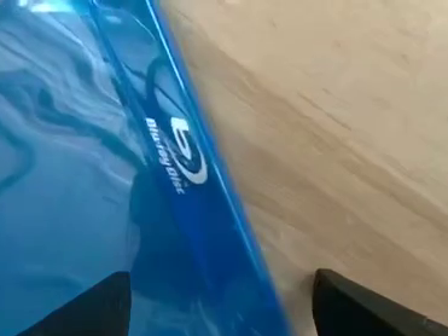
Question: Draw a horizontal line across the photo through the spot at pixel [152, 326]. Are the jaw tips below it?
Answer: No.

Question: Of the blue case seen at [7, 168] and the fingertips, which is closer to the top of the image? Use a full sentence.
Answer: The blue case seen at [7, 168] is closer to the top edge than the fingertips.

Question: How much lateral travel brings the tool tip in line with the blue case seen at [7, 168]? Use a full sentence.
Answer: The arm's lateral step to align the jaws with the blue case is 0.069 metres left.

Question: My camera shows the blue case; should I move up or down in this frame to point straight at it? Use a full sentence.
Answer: In my own camera frame, to point at the blue case I have to go up.

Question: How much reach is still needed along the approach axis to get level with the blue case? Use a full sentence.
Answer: Only counting the approach direction, the blue case is forward of the fingertip plane by 0.030 metres.

